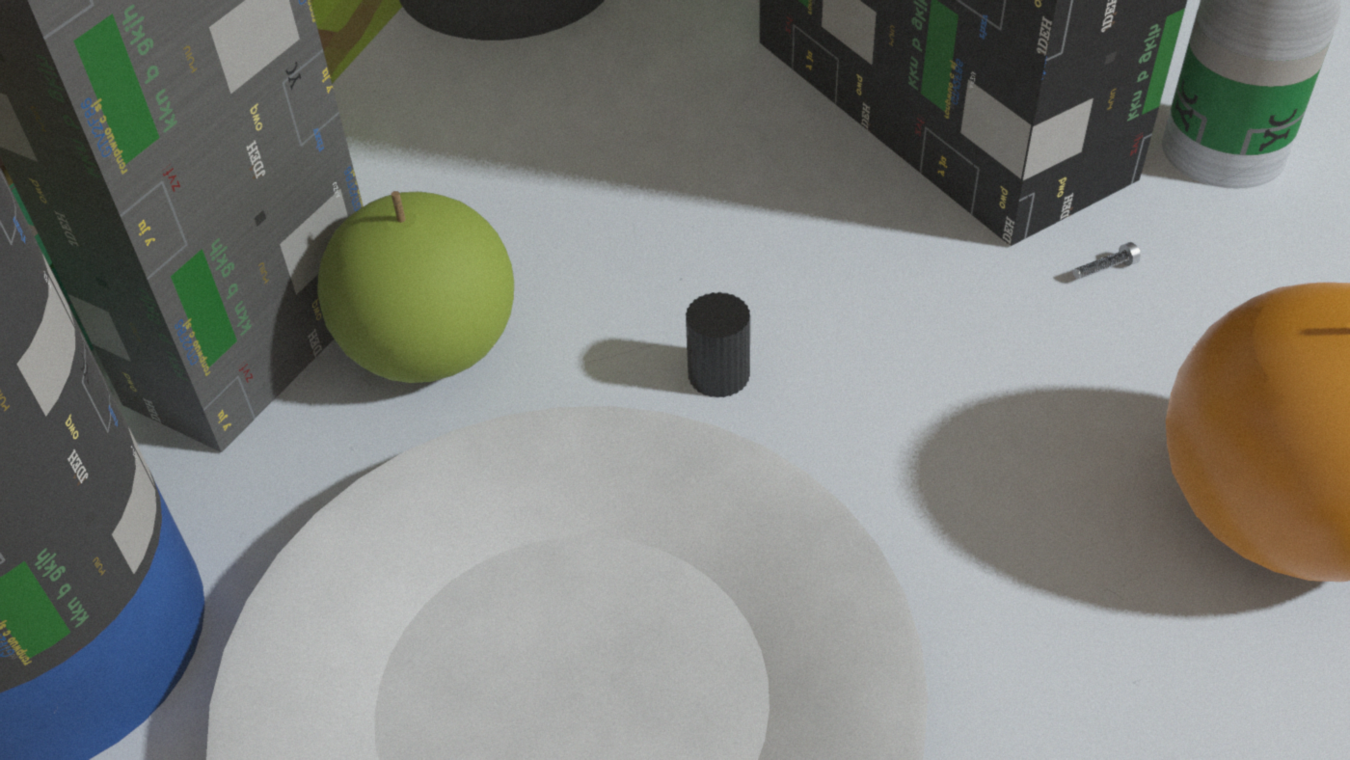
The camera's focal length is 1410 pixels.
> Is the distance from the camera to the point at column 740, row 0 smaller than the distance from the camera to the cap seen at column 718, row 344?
no
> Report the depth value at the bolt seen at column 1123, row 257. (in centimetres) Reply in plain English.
The depth is 47.1 centimeters.
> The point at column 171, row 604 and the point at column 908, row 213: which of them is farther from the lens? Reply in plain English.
That's the point at column 908, row 213.
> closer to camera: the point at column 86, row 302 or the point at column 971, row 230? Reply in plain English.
Looks like the point at column 86, row 302.
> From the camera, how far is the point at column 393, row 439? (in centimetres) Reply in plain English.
The point at column 393, row 439 sits about 43.5 centimeters away.
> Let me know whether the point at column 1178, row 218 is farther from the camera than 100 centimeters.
no
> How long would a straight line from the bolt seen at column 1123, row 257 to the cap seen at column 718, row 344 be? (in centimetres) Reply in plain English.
Estimated: 14.8 centimeters.
